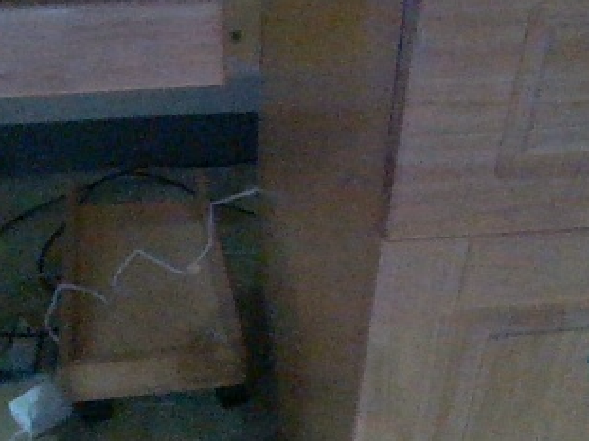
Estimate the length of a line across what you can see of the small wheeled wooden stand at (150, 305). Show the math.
True size ≈ 24.3 cm
Endpoints: (63, 312), (231, 300)
Size in the image = √((231 − 63)² + (312 − 300)²) = 168 px
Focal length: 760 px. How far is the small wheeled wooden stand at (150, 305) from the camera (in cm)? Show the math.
Depth = focal length × true size ÷ size in the image = 760 × 24.3 ÷ 168 = 109.9 cm
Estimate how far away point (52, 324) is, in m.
1.194
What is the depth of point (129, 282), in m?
1.140
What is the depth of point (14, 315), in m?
1.251
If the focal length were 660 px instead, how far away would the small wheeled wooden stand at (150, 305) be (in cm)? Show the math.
Depth = focal length × true size ÷ size in the image = 660 × 24.3 ÷ 168 = 95.5 cm
